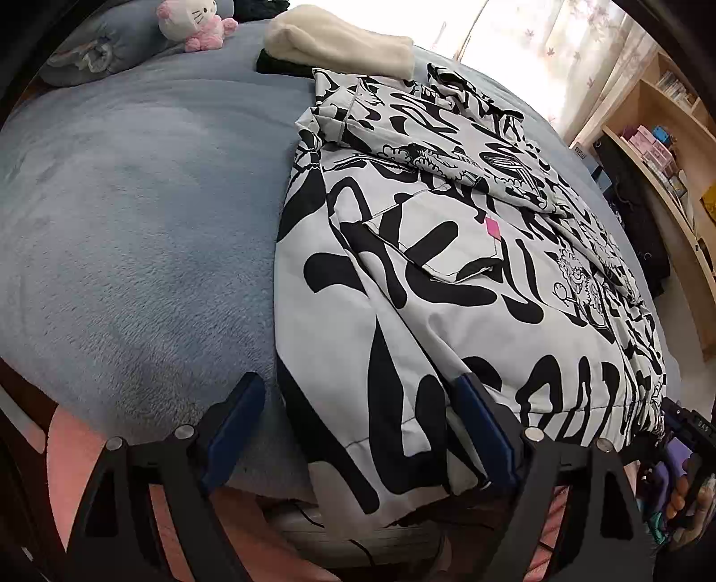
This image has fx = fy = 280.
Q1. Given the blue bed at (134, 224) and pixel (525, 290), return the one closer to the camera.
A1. the blue bed at (134, 224)

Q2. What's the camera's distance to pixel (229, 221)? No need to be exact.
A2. 0.15 metres

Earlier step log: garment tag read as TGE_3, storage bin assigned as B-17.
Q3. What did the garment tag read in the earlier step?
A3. TGE_3

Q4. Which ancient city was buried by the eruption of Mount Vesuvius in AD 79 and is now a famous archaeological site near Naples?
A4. The city was Pompeii.

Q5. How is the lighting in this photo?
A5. Bright light from the window washes out the area around the curtain, while the bed and garment are still clearly visible.

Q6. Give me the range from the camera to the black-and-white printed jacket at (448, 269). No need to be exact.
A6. 0.16 metres

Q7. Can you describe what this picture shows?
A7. A wide-angle view from a gripper shows a black-and-white patterned garment spread on a grey-blue bed, with a folded cream cloth, a plush toy, a curtained window and wooden shelves beyond.

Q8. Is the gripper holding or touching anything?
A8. It doesn't appear to be holding anything; one finger overlaps the garment in view, but contact is unclear.

